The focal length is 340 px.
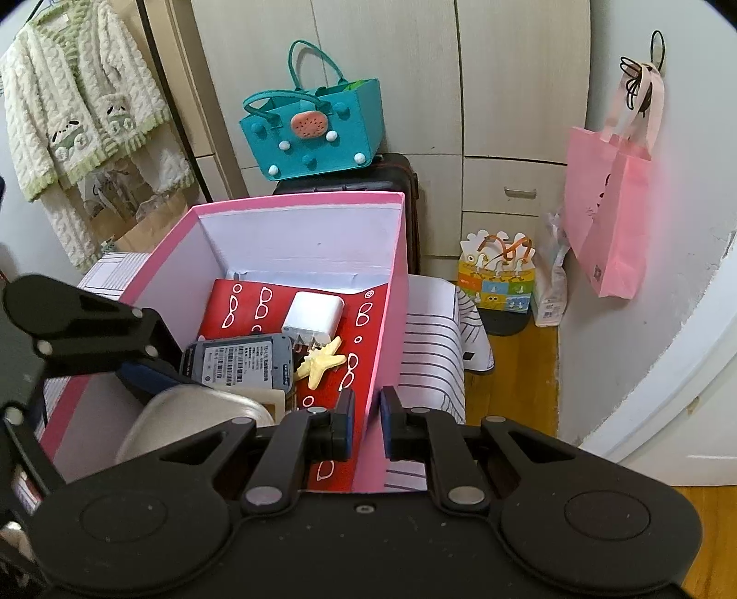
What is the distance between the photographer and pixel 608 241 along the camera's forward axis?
18.61 inches

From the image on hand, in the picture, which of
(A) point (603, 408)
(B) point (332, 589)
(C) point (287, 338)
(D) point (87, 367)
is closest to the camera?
(B) point (332, 589)

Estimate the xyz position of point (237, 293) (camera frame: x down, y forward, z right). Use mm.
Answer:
(-27, 340, -131)

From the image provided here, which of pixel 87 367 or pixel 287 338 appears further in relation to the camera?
pixel 287 338

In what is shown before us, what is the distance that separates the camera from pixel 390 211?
277mm

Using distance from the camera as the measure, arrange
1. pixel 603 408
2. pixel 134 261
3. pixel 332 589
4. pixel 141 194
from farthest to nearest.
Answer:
pixel 141 194
pixel 603 408
pixel 134 261
pixel 332 589

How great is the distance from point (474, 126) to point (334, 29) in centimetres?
47.0

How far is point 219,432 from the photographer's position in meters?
0.08

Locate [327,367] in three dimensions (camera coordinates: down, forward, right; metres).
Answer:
(0.037, 0.262, -0.028)

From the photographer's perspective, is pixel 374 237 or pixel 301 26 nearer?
pixel 374 237

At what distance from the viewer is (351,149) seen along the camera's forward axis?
0.77m

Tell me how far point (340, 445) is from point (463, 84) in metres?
0.94

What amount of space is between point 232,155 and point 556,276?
49.67 inches

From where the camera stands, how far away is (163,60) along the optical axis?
81.5cm

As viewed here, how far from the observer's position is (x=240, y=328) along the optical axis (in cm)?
32.4

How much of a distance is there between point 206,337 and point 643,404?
0.72m

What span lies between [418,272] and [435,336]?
0.81 m

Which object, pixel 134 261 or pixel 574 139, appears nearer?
pixel 134 261

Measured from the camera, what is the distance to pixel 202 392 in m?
0.16

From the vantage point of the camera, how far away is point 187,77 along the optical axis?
2.891 feet

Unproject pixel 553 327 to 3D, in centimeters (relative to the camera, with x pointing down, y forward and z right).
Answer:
(3.0, 109.9, 67.9)

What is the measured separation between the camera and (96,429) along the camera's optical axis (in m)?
0.19

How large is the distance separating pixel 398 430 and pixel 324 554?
0.191ft
